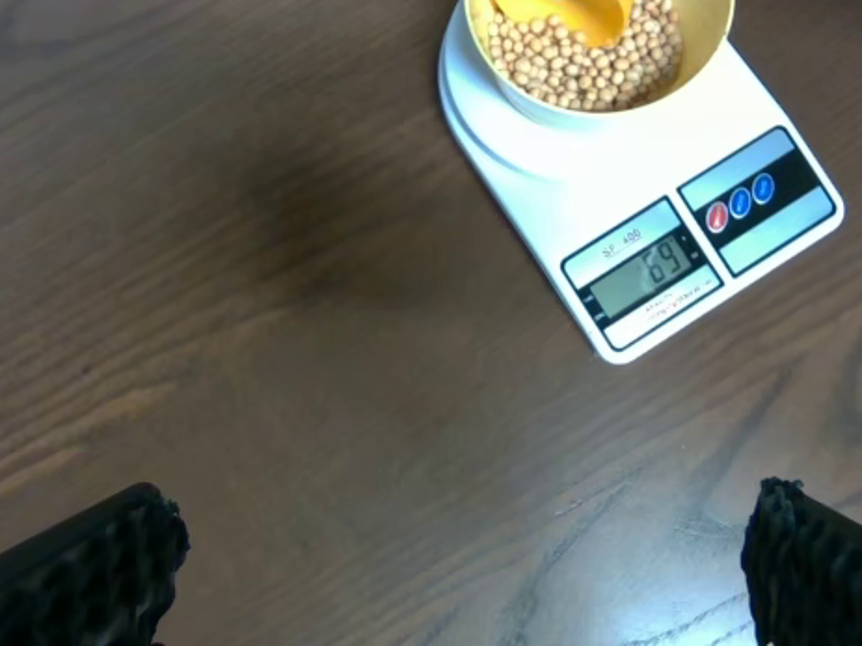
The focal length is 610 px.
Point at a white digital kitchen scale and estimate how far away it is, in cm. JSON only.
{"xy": [659, 205], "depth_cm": 31.2}
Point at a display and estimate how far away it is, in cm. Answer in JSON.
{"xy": [632, 283], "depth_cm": 31.0}
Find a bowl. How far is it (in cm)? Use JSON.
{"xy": [710, 32], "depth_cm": 27.8}
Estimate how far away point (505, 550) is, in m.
0.31
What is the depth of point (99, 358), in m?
0.33
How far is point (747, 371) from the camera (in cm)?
31.7
